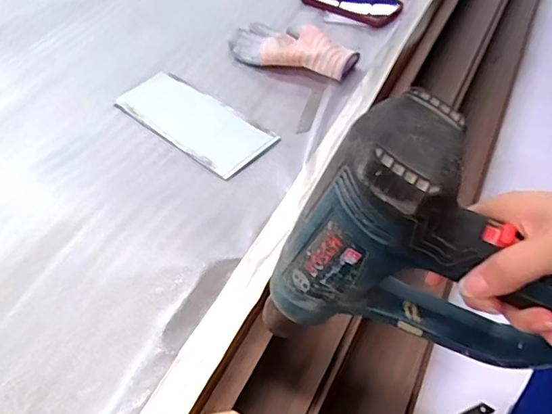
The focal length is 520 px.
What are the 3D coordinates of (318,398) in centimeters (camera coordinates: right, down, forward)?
(4.4, 19.7, 53.7)

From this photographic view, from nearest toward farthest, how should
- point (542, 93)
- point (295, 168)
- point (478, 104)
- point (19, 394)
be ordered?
point (19, 394) < point (295, 168) < point (542, 93) < point (478, 104)

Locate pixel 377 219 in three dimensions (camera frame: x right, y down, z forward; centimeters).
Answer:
(5.5, 0.7, 28.2)

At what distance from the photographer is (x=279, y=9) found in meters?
0.916

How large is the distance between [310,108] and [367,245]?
0.427 meters

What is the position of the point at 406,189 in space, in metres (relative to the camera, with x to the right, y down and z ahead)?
(0.064, -0.008, 0.256)

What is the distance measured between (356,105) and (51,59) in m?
0.489

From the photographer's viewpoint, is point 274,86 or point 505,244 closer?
point 505,244

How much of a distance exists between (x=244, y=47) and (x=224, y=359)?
0.503 meters

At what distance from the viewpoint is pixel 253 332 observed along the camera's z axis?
0.488m

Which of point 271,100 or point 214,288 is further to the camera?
point 271,100

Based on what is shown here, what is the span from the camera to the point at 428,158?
0.901 ft

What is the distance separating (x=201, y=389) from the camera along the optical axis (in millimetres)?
450

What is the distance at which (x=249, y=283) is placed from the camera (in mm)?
512

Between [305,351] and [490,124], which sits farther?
[490,124]

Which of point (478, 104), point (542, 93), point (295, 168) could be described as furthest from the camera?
point (478, 104)

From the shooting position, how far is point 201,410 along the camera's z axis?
441mm

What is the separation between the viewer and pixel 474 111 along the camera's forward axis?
48.14 inches

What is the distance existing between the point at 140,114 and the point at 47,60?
232mm

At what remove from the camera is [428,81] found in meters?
1.162

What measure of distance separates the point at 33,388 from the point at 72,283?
0.328 feet

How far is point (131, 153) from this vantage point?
2.140 feet

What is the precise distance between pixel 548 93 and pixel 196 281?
89.8 centimetres
